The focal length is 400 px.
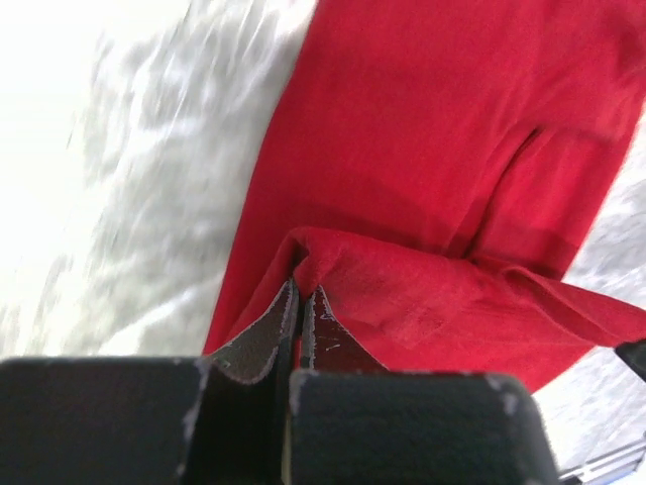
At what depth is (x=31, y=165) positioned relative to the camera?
14.3 centimetres

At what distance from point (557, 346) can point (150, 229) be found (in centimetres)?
26.8

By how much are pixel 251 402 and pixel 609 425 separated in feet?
2.113

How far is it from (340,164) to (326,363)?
13.0 cm

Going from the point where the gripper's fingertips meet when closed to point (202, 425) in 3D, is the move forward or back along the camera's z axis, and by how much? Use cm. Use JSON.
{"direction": "back", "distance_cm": 11.4}

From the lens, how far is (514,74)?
202 mm

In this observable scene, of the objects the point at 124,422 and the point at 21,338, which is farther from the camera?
the point at 21,338

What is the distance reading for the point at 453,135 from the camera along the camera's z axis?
0.680ft

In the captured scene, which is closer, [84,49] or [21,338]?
[84,49]

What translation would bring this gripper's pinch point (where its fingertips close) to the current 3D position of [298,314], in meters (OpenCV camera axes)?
(-0.001, 0.002, -0.037)

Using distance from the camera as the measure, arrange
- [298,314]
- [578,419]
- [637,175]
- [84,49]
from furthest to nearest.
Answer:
1. [578,419]
2. [637,175]
3. [84,49]
4. [298,314]

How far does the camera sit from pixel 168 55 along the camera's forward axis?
14.7 cm

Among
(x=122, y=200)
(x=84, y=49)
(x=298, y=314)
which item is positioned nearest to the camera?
(x=298, y=314)

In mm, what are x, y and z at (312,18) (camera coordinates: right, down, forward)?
(-4, -94, 163)

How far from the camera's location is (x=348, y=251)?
0.575 ft

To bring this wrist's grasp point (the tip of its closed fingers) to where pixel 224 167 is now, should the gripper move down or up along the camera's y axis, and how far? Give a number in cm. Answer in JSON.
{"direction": "up", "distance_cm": 5.2}

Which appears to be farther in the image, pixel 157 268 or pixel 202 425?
pixel 157 268

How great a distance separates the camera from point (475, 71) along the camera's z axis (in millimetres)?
195

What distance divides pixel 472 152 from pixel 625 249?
0.236m

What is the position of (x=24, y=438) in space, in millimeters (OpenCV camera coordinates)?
(-23, 15, 30)

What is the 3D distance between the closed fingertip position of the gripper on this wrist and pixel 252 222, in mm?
53

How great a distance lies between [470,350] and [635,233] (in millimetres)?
208

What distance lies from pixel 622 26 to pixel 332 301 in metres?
0.218

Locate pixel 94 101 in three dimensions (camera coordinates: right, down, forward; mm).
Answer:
(-83, -53, 144)

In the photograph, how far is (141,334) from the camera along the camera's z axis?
188 millimetres

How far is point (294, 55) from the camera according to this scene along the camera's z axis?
0.167 m

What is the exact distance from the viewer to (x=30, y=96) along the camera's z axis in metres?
0.135
